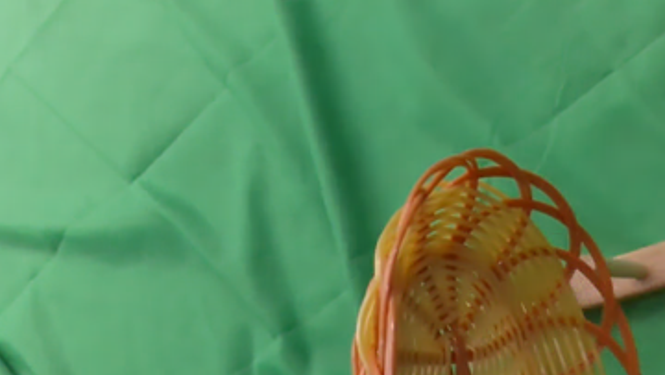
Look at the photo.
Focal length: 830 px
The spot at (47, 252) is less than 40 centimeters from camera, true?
No

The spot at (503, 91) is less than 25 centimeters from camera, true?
No

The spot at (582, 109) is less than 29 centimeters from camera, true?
No

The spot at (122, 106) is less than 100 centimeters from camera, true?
Yes

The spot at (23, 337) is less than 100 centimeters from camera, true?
Yes

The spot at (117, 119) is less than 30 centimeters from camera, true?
No

